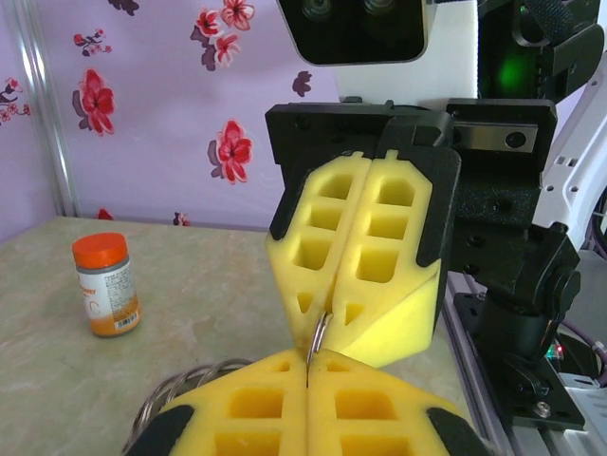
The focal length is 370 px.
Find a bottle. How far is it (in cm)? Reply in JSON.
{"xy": [101, 258], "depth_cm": 38.1}
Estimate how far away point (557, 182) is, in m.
0.330
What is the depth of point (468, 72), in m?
0.123
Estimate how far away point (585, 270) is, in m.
0.587
